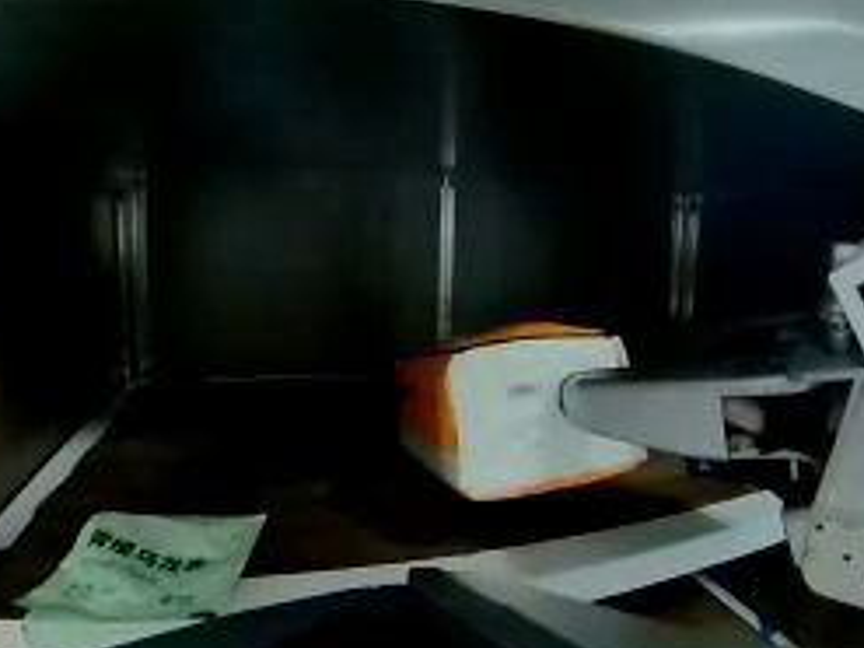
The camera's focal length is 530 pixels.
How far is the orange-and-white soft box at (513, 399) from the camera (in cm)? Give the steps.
Physical size ≈ 7.3 cm
Edge pixels: (500, 332), (533, 494)
Apparent size = sqrt((533 - 500)^2 + (494 - 332)^2) = 165 px
Distance from the camera = focal length * physical size / apparent size = 530 * 7.3 / 165 = 23.4 cm
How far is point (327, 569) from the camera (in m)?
0.230
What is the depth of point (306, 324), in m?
0.605
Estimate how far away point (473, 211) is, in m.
0.635
